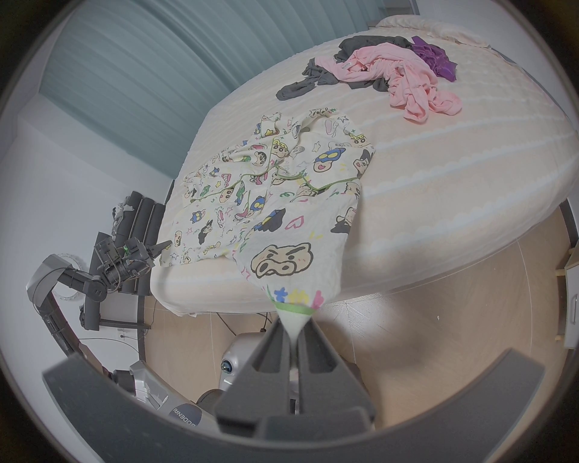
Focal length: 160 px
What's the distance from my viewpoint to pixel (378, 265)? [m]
0.182 meters
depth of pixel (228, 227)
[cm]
30.6 centimeters
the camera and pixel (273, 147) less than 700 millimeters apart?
Yes
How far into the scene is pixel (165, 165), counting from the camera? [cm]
174.6 centimeters
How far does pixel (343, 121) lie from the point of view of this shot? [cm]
26.0 centimeters
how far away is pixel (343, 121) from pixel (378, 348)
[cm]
67.7 centimeters
